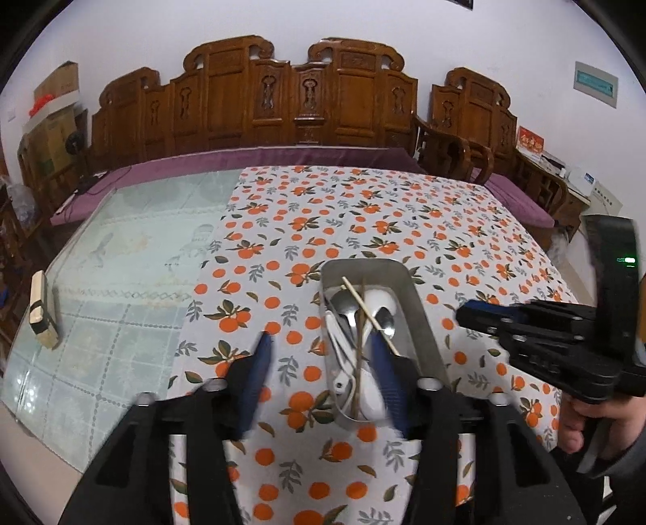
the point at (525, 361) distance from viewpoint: 10.0 centimeters.
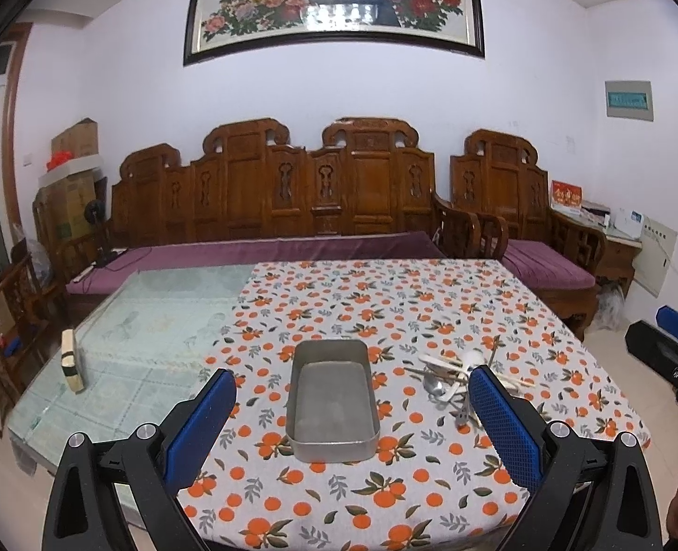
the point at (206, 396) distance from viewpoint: 9.0 centimeters.
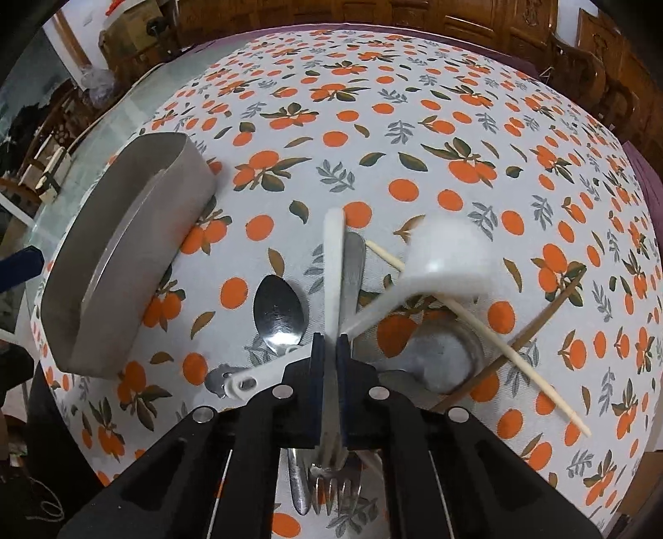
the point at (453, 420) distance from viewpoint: 6.4 centimeters.
